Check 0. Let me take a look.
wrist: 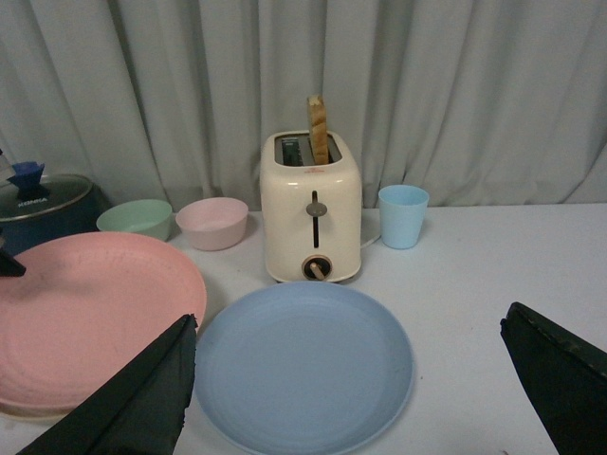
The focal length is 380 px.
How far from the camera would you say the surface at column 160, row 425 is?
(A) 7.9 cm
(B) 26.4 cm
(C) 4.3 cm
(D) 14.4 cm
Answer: A
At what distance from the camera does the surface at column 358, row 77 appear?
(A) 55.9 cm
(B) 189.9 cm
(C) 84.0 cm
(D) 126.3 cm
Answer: A
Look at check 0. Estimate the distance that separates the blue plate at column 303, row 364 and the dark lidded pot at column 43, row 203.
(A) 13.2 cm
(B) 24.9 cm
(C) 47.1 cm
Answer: C
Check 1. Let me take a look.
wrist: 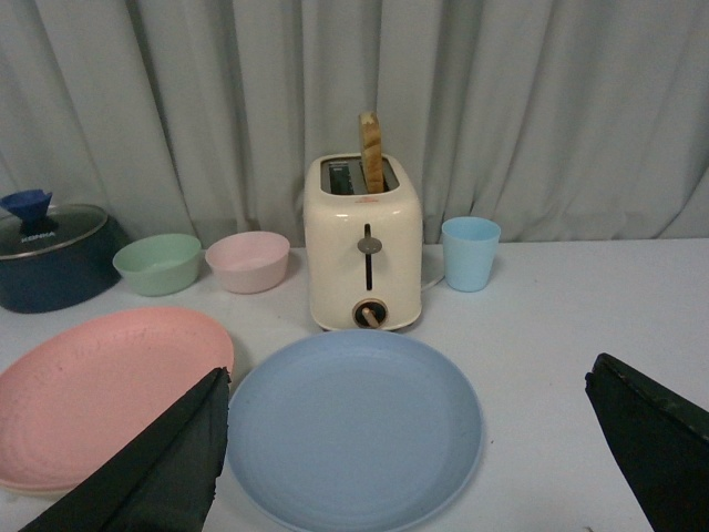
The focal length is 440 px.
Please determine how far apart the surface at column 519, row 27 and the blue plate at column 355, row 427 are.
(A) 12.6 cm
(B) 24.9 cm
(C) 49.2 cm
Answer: C
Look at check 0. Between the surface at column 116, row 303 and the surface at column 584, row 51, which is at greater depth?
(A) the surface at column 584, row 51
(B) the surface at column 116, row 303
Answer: A
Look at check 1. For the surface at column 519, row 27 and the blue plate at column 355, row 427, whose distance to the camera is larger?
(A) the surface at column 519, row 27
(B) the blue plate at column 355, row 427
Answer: A
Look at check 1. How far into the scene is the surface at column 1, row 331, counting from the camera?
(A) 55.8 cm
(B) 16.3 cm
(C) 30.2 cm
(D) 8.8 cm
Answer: A
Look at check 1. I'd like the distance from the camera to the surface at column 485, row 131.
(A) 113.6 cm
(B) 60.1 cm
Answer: B
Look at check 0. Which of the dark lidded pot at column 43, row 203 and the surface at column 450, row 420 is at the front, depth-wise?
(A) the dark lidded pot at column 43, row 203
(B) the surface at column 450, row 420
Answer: B
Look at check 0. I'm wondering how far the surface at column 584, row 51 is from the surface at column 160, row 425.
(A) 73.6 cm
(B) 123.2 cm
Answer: A
